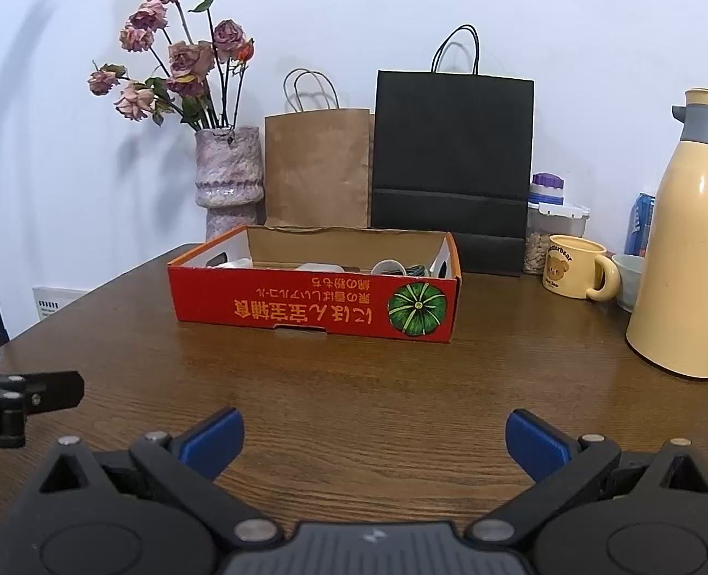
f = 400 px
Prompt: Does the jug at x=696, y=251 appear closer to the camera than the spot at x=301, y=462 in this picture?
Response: no

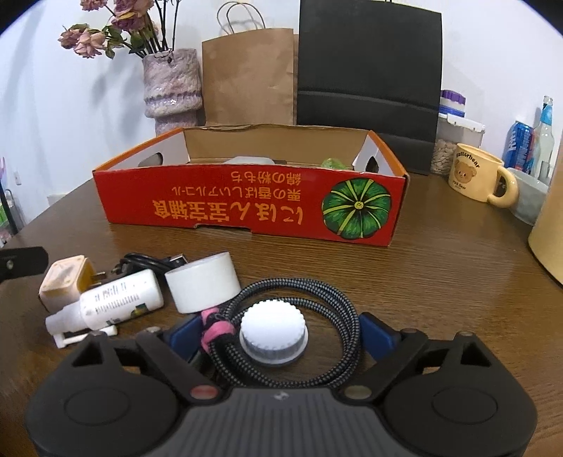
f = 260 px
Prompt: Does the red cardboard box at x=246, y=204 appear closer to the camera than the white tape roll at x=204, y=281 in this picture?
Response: no

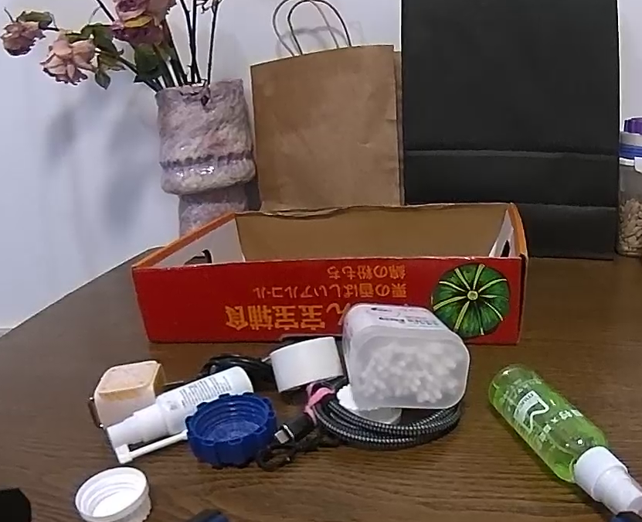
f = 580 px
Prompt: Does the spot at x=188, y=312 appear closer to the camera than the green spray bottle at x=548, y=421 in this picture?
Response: no

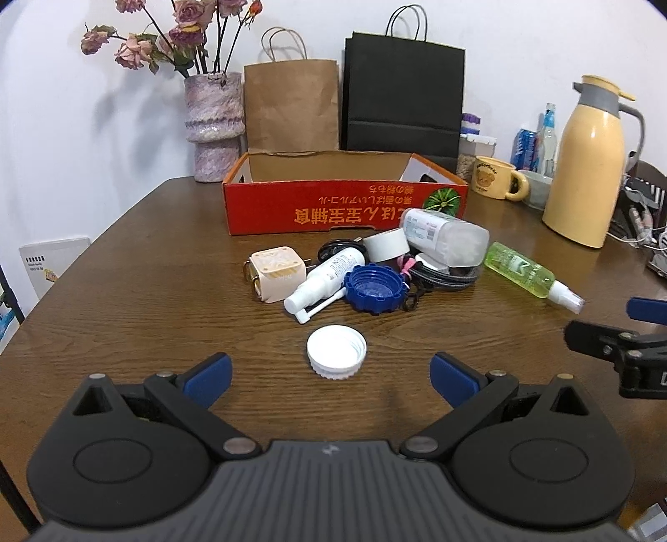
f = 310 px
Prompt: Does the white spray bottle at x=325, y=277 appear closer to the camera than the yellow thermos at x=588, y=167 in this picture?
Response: yes

